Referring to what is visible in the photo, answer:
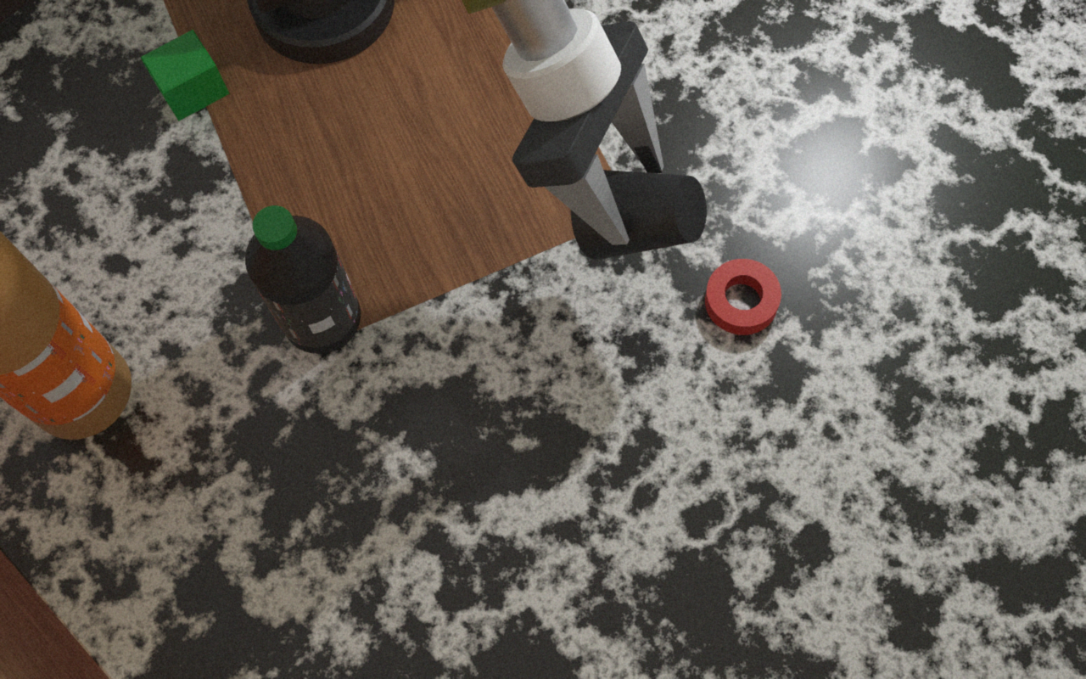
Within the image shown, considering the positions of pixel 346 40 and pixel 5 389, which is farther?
pixel 346 40

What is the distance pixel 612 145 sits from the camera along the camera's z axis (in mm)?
1142

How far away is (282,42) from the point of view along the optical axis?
45.64 inches

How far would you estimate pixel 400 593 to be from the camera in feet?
3.285

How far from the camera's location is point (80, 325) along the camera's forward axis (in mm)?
971

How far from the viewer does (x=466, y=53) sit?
1183mm

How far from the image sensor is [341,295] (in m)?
1.017

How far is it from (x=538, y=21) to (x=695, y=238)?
21.6cm

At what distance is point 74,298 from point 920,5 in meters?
0.810

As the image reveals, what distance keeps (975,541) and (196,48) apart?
0.784 m

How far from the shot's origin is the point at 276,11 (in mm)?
1167

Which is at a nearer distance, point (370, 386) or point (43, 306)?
point (43, 306)

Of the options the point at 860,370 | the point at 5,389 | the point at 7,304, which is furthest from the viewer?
the point at 860,370

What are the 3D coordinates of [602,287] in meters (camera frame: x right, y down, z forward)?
(0.051, -0.045, 1.091)

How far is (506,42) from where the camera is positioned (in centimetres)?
118.6

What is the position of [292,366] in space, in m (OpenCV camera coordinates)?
(-0.212, 0.023, 1.076)

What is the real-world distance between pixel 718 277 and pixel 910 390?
183mm
